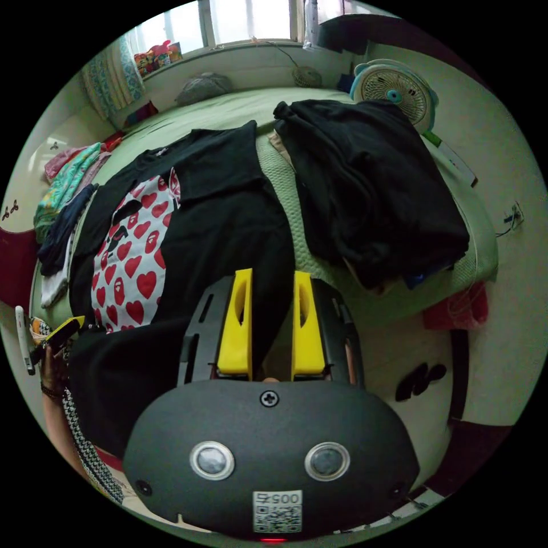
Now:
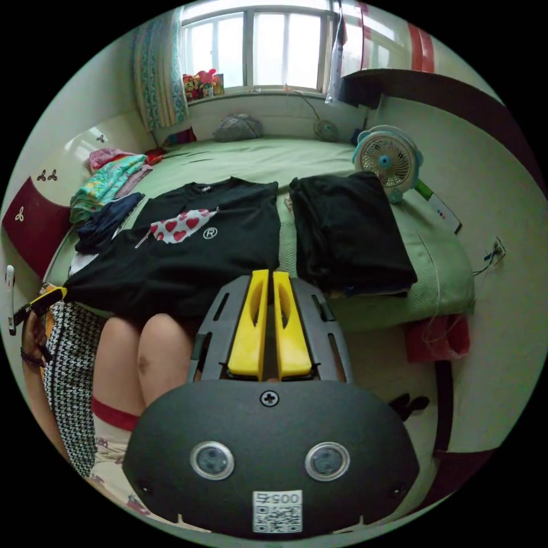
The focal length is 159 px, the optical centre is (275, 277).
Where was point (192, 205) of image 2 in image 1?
[143, 177]
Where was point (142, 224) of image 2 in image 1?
[93, 218]
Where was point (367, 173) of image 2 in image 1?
[381, 102]
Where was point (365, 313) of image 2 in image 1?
[409, 298]
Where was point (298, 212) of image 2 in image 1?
[295, 147]
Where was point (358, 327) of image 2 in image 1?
[399, 318]
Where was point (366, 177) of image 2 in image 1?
[384, 105]
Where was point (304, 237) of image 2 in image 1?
[315, 182]
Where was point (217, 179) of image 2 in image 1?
[176, 138]
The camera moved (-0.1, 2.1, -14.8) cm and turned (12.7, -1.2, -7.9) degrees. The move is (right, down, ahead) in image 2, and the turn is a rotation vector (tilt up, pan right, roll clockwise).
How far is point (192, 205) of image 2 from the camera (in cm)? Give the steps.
Match in image 1: (143, 177)
Lens distortion: too large to triangulate
Depth ≈ 47.2 cm
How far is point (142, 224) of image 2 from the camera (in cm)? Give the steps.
Match in image 1: (93, 218)
Lens distortion: too large to triangulate
Depth ≈ 42.1 cm
